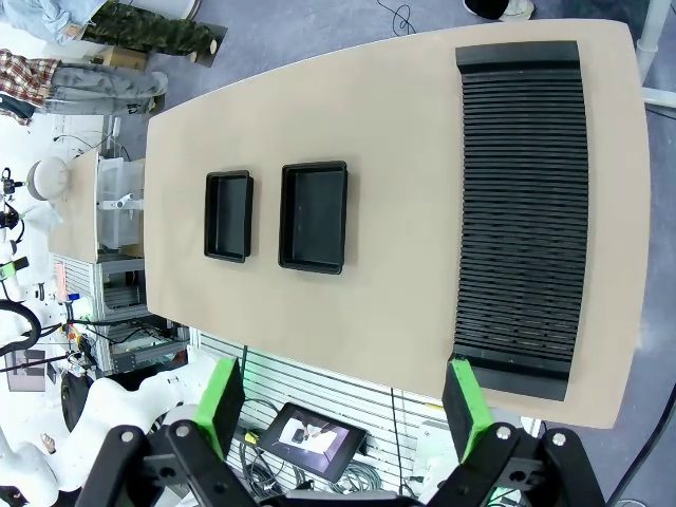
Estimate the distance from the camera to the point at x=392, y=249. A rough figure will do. The camera is 24in from the point at x=392, y=249.
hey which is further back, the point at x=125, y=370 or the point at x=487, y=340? It's the point at x=125, y=370.
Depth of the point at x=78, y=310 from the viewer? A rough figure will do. That's 67in.
